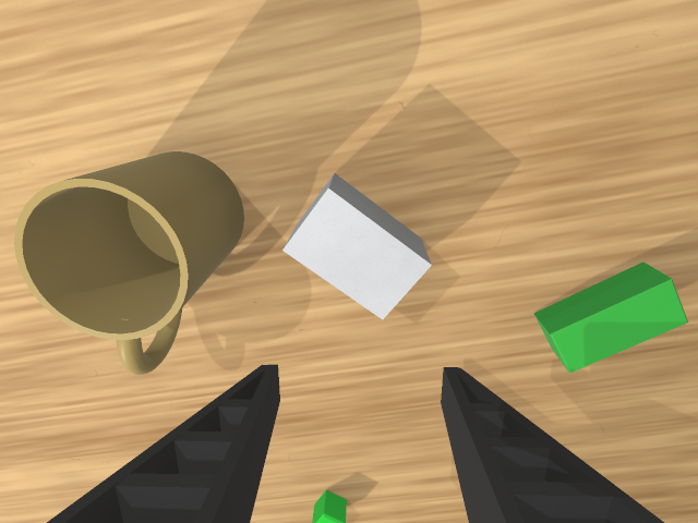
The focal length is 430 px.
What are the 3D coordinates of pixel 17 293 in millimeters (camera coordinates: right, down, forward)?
(-203, 20, 261)

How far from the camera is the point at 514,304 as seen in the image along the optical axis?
25.1 cm

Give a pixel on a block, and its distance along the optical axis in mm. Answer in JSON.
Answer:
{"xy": [358, 247], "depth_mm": 199}

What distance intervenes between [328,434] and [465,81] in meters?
0.234

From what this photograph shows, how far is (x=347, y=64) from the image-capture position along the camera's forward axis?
20.8 cm

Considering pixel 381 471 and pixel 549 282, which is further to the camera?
pixel 381 471

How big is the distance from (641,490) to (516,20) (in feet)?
1.044

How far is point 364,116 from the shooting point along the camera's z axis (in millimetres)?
217

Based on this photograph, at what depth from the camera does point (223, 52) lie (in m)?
0.209

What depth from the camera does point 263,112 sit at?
0.715ft

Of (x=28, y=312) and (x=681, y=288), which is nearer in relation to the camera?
(x=681, y=288)

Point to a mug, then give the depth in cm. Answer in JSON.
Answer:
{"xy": [125, 251], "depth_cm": 22.6}

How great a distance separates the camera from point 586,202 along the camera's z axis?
0.748ft

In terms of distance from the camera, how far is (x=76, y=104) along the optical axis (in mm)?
220

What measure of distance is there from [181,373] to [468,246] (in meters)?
0.198

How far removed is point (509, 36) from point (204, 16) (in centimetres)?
14.5

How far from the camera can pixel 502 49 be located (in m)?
0.204

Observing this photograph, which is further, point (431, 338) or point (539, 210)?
point (431, 338)

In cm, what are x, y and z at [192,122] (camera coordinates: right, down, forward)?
(-8.1, -7.2, 22.1)
